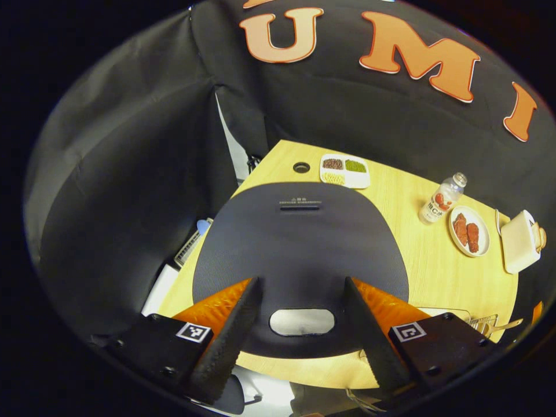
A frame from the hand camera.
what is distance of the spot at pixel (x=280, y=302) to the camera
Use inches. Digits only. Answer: 6.1
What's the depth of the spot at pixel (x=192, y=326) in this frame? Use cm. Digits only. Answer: 7.0
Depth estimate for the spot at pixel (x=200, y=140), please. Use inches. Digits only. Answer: 32.5
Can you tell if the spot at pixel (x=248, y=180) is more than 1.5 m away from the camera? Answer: Nope.
